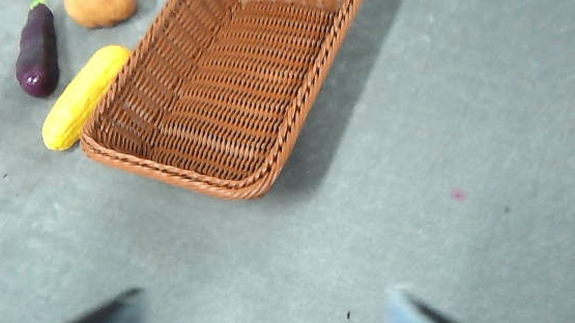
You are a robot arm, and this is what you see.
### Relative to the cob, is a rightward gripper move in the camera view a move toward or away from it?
Away from

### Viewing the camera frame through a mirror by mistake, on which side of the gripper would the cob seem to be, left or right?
Right

